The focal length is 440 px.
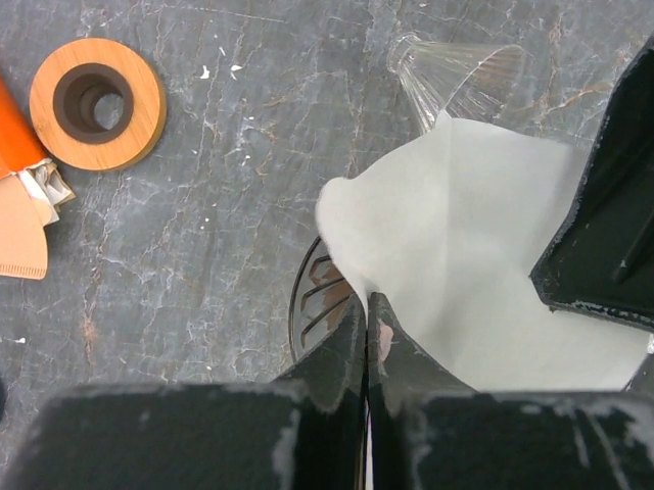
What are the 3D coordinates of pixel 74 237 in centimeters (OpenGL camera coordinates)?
(-20.5, 0.6, -38.4)

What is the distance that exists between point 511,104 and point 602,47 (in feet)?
0.28

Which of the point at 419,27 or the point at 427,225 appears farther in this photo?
the point at 419,27

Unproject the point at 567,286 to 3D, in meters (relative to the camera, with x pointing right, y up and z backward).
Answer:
(0.068, -0.012, -0.117)

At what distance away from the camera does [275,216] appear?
36.5 centimetres

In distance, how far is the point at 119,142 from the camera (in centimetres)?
35.3

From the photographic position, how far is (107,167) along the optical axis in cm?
35.5

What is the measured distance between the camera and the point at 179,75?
0.37 m

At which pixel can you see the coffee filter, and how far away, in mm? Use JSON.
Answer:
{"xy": [464, 254], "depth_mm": 150}

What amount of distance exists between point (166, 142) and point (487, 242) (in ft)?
0.99

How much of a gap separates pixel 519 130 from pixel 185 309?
308 millimetres

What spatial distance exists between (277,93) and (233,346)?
20.9 cm

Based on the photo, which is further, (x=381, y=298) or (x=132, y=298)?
(x=132, y=298)

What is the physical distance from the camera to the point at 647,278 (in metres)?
0.09

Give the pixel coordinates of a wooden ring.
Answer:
(98, 103)

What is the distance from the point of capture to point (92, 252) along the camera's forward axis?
0.38 metres

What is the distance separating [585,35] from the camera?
1.094 feet

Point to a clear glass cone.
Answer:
(455, 71)

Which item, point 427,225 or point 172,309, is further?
point 172,309

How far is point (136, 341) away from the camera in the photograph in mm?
381
